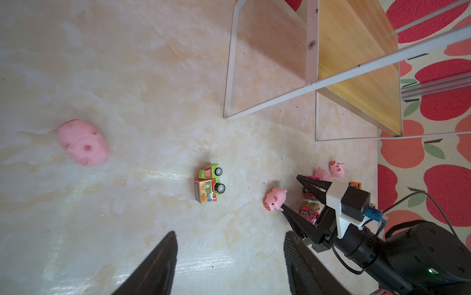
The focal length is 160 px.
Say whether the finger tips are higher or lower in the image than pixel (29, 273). The finger tips are higher in the image.
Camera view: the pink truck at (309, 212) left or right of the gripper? From what I can see, right.
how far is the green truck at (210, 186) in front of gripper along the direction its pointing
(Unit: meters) Still 0.119 m.
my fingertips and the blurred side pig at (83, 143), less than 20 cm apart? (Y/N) Y
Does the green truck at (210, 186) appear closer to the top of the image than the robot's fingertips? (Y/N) Y.
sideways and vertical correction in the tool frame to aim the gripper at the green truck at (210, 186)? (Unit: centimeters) It's 3.0 cm to the left and 6.5 cm down in the gripper's frame.
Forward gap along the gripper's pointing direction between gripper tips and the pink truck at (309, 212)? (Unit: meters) Around 0.196 m forward.
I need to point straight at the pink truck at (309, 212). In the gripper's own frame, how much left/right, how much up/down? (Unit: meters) The sideways and vertical offset from the gripper's axis to the pink truck at (309, 212) is 0.169 m to the right and 0.198 m down.
